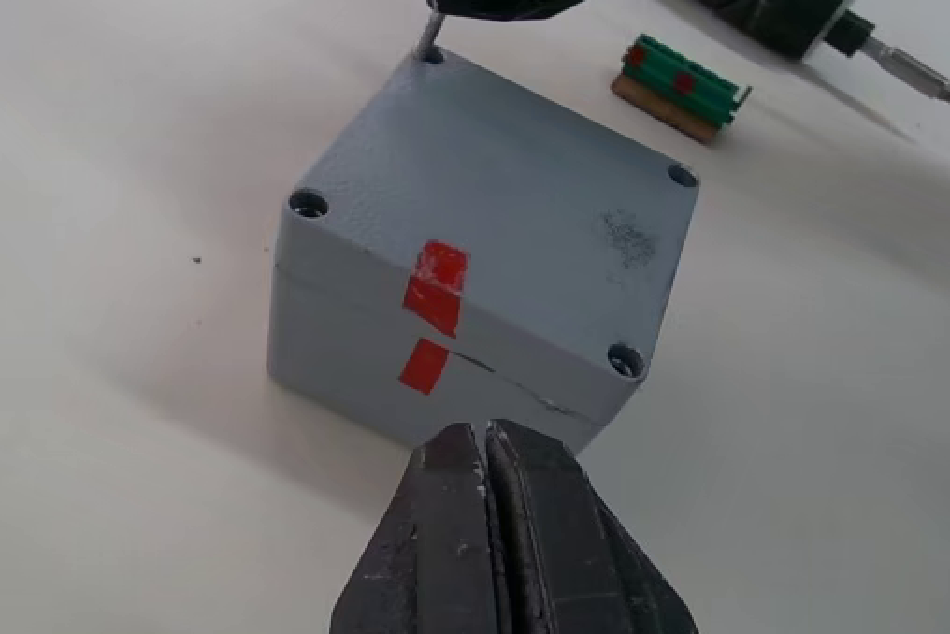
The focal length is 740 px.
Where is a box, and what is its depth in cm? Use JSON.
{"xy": [477, 259], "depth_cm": 14.7}
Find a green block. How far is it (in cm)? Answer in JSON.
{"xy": [676, 86], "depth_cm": 28.4}
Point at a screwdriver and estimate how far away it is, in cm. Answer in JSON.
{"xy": [820, 8], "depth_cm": 31.5}
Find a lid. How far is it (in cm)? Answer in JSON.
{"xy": [509, 184], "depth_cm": 16.1}
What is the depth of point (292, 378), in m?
0.180
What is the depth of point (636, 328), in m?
0.147
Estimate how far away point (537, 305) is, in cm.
14.5
